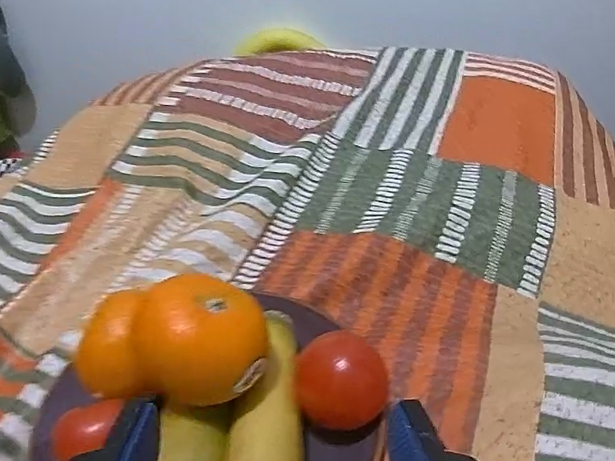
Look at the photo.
The width of the large orange at <197, 329> is 0.057 m.
In reality, the red tomato at <344, 387> is 0.043 m wide.
The distance between the lens and the large orange at <197, 329> is 0.201 m.
From the look of it, the red tomato at <344, 387> is 0.215 m from the camera.
